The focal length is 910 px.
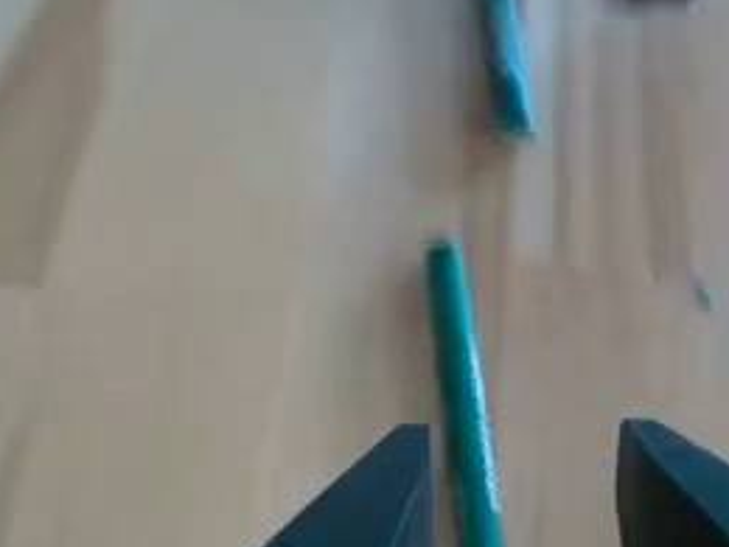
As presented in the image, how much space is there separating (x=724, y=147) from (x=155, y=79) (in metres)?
0.130

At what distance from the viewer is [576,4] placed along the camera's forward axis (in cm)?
22.2

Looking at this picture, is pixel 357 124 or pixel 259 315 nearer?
pixel 259 315

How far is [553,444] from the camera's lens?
0.171 m

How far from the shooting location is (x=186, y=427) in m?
0.173

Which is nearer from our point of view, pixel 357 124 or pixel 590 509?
pixel 590 509

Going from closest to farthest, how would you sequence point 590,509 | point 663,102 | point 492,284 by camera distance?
point 590,509, point 492,284, point 663,102

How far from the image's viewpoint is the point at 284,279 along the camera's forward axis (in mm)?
187

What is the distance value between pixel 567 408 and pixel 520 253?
3.5 centimetres

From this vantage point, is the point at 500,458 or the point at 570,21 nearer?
the point at 500,458

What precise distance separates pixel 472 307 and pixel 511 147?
41 millimetres

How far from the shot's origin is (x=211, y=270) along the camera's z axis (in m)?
0.188

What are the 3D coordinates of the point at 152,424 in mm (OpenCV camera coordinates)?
(-39, 28, 173)

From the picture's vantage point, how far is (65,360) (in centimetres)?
17.9

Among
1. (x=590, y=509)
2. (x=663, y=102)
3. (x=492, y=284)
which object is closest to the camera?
(x=590, y=509)

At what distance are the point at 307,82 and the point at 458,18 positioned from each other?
0.134 ft

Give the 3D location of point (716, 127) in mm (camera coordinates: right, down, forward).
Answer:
(81, -34, 205)

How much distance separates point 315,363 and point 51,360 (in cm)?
5.0

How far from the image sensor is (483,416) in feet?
0.560

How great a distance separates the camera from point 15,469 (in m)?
0.169

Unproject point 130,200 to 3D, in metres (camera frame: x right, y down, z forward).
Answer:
(-0.048, -0.015, 0.196)

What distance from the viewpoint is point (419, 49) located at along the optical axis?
0.215 meters
